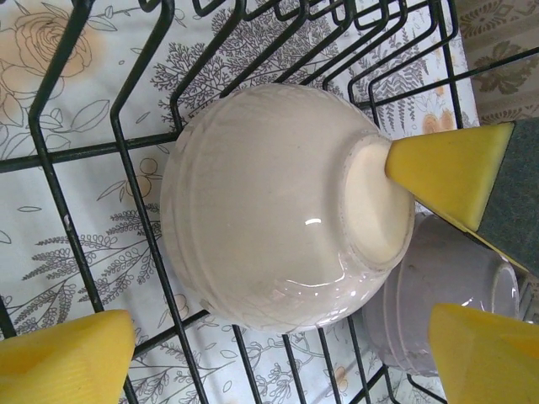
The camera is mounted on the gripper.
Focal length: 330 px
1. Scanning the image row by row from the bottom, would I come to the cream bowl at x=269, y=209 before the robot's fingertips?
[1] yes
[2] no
[2]
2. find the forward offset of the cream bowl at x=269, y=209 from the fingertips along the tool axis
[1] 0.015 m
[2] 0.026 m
[2]
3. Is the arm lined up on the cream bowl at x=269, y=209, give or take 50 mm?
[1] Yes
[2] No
[1]
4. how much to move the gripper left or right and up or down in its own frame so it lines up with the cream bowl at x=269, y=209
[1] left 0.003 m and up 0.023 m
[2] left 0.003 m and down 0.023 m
[1]
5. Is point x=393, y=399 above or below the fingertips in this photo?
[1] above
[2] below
[2]
